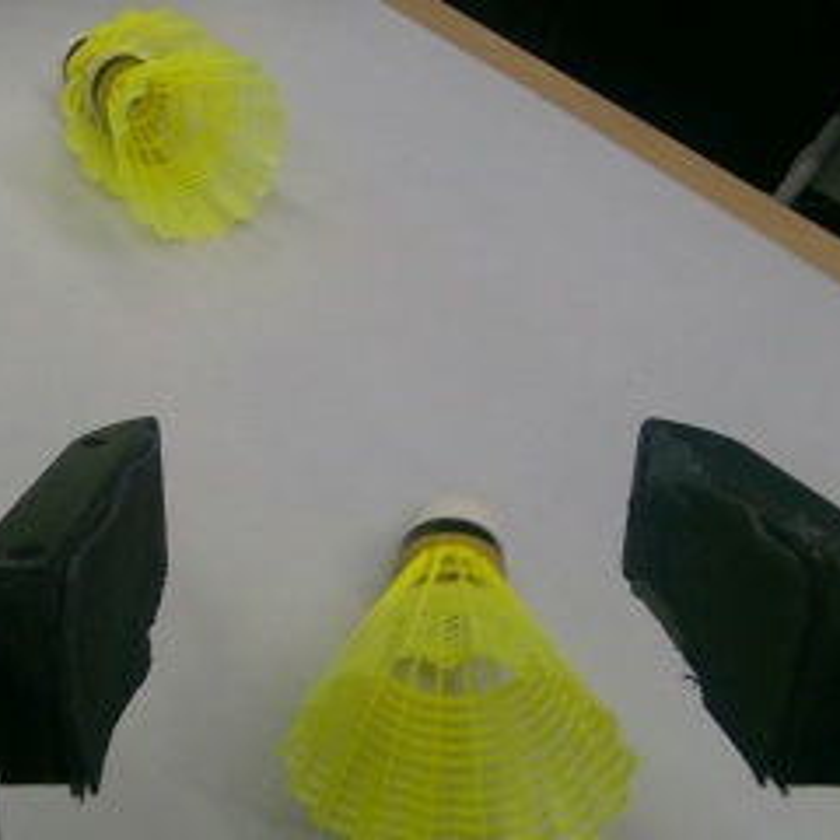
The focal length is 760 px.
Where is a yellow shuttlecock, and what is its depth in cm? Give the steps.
Position in the image: (169, 99)
Edge pixels: (109, 189), (229, 52)
Size in pixels = sqrt((229 - 109)**2 + (189 - 52)**2) = 182 px
True size ~ 6.3 cm
Depth = focal length * true size / size in pixels = 760 * 6.3 / 182 = 26.3 cm
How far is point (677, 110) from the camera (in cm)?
158.9
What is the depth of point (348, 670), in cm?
16.4
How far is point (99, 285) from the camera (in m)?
0.248
